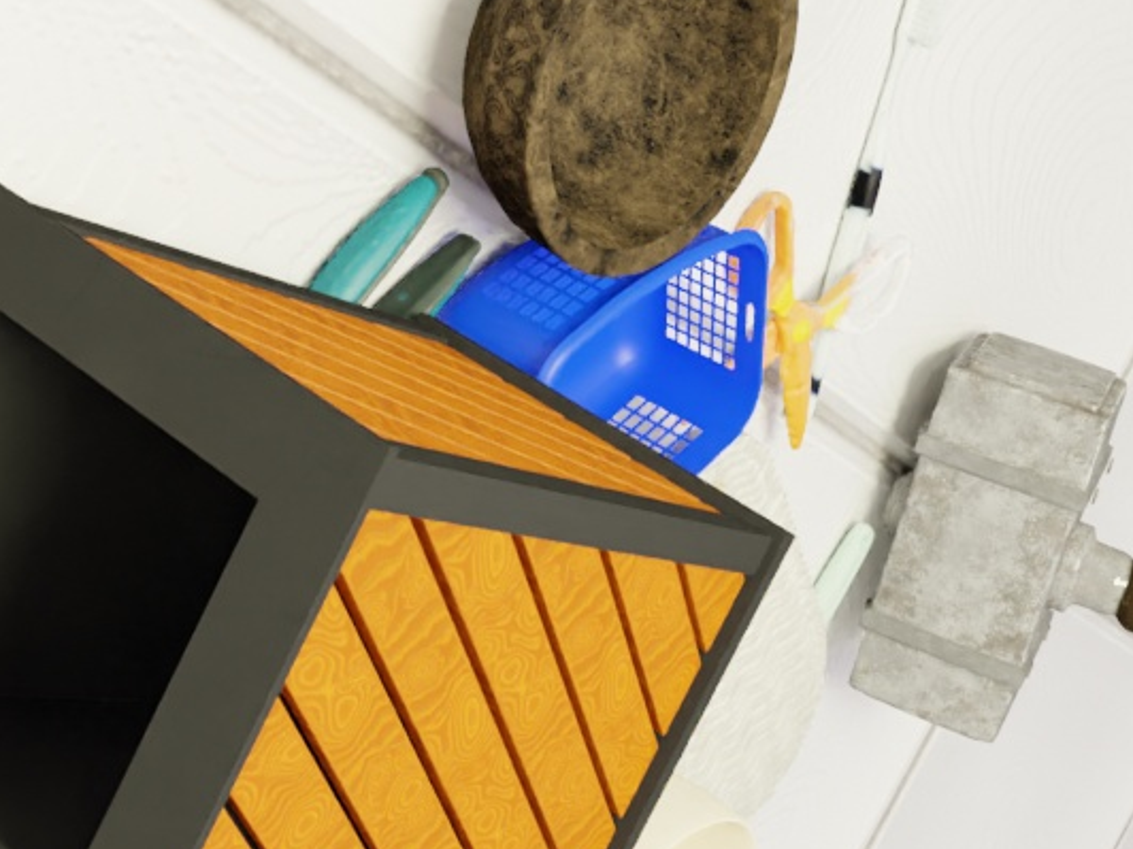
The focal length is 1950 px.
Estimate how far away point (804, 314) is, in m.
0.768
